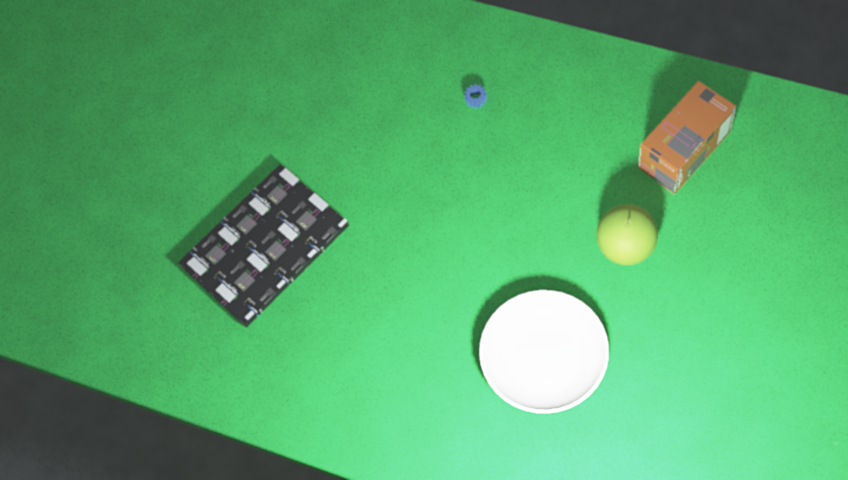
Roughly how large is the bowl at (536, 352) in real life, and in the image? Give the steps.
Actual size: about 16.4 cm
Opposite edges: (480, 352), (607, 352)
Size in the image = 607 - 480 = 127 px
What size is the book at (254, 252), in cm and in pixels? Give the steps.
Actual size: about 20.2 cm
Opposite edges: (212, 295), (314, 193)
Size in the image = sqrt((314 - 212)^2 + (295 - 193)^2) = 144 px
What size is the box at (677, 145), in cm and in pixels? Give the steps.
Actual size: about 14.1 cm
Opposite edges: (651, 176), (721, 97)
Size in the image = sqrt((721 - 651)^2 + (176 - 97)^2) = 106 px
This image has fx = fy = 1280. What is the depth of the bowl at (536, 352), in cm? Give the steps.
Depth = focal length * actual size / size in the image = 1280 * 16.4 / 127 = 165.3 cm
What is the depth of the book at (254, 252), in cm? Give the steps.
Depth = focal length * actual size / size in the image = 1280 * 20.2 / 144 = 179.6 cm
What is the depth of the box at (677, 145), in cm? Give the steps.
Depth = focal length * actual size / size in the image = 1280 * 14.1 / 106 = 170.3 cm
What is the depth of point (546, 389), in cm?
166.8
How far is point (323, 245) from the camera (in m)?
1.775
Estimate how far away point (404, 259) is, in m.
1.768
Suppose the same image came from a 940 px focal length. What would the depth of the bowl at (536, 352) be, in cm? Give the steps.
Depth = focal length * actual size / size in the image = 940 * 16.4 / 127 = 121.4 cm
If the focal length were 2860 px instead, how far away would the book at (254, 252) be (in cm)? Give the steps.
Depth = focal length * actual size / size in the image = 2860 * 20.2 / 144 = 401.2 cm
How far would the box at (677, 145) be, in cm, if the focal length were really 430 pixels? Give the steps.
Depth = focal length * actual size / size in the image = 430 * 14.1 / 106 = 57.2 cm
